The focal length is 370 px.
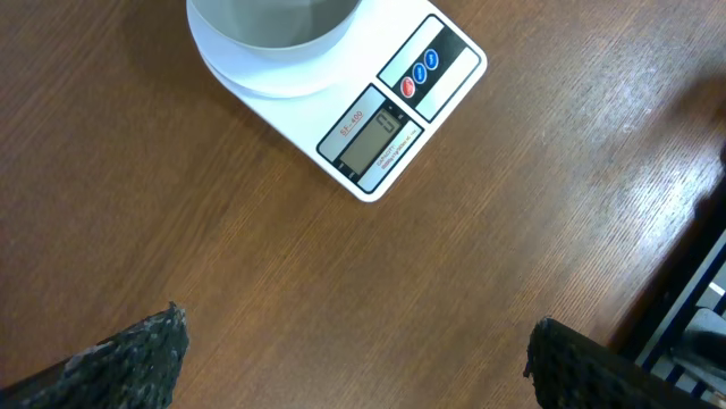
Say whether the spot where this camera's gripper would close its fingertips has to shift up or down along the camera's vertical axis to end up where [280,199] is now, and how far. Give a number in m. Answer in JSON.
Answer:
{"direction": "up", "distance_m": 0.038}

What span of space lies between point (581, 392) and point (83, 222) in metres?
0.356

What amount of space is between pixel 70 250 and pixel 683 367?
487mm

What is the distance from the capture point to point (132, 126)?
1.000 feet

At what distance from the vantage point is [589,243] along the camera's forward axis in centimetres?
29.8

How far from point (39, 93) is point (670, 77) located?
53.1 cm

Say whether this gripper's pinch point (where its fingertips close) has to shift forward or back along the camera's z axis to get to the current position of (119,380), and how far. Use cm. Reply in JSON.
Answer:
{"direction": "back", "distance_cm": 2.5}

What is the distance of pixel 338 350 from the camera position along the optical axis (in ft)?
0.962

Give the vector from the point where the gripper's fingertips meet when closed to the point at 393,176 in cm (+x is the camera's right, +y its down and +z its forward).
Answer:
(2.4, -5.6, 19.1)

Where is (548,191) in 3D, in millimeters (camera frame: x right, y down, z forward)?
(151, -11, 300)

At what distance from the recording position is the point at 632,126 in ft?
0.996

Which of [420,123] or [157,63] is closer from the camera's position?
[420,123]

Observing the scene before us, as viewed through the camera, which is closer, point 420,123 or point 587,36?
point 420,123

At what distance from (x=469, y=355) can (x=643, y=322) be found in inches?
5.53

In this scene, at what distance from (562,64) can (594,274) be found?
176 mm

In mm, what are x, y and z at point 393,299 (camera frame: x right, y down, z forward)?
(23, 75, 295)

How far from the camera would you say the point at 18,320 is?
0.969 feet

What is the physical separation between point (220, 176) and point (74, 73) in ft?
0.508

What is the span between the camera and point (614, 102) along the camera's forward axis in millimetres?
305

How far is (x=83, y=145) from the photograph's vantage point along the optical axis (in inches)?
11.96

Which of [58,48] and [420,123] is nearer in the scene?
[420,123]

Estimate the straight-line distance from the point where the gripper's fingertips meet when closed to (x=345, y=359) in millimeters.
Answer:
217

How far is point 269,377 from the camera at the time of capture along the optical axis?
0.957 ft

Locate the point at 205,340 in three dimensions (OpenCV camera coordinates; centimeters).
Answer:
(-12.7, 10.8, 29.4)

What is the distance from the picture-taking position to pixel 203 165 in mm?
302
